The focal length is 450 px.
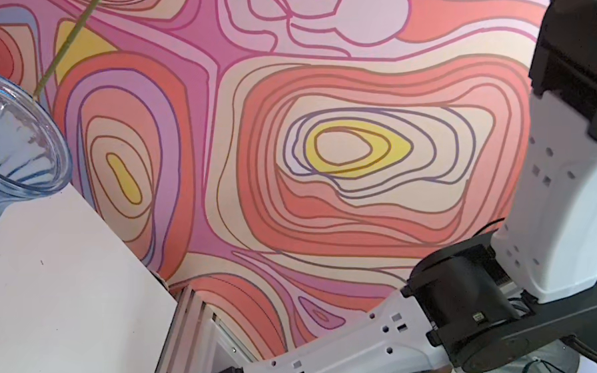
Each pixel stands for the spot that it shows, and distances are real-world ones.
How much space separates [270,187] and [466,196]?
28.7cm

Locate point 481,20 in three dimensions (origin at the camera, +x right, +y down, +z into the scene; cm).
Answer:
(22.3, -20.0, 65.8)

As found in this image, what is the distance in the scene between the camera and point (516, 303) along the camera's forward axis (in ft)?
1.379

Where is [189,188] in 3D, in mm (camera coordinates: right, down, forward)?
(-182, 3, 717)

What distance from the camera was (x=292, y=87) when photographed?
67.0 cm

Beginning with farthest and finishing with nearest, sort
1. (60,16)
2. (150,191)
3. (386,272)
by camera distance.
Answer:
(386,272) → (150,191) → (60,16)

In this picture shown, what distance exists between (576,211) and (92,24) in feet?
2.007

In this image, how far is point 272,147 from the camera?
27.54 inches

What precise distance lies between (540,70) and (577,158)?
0.054 metres

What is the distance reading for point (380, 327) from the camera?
17.53 inches

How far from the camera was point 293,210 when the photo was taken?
2.418 ft

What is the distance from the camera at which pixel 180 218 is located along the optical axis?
0.735 meters

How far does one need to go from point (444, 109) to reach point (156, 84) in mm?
415

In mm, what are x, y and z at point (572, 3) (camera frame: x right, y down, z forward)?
(140, -91, 285)

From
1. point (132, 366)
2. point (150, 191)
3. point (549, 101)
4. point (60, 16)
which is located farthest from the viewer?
point (150, 191)

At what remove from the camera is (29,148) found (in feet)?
0.969

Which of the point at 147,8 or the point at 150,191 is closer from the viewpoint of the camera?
the point at 147,8

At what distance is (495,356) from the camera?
1.383 feet

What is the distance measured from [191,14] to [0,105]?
394mm

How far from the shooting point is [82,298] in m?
0.530

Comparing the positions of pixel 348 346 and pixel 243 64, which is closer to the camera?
pixel 348 346

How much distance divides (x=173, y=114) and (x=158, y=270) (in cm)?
27.3
